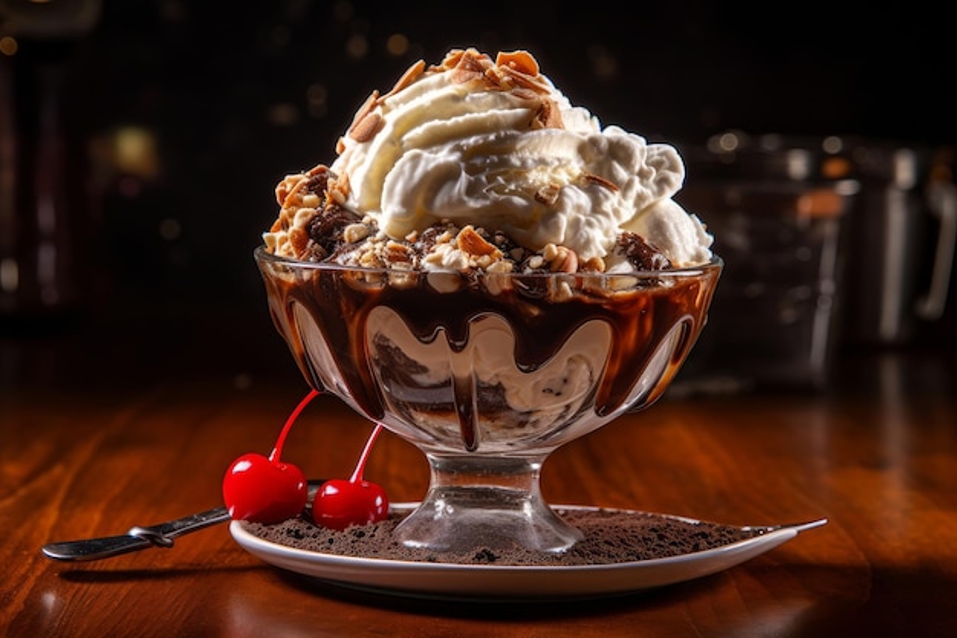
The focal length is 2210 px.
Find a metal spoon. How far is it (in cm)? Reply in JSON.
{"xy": [141, 537], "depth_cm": 58.2}
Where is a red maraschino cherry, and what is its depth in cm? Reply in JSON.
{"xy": [266, 482], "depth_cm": 59.8}
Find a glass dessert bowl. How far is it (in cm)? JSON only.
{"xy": [485, 375], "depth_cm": 55.5}
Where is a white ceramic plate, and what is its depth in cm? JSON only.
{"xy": [509, 577], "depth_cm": 52.8}
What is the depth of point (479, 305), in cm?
54.4
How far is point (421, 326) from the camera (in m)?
0.549
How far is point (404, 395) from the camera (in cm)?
56.6
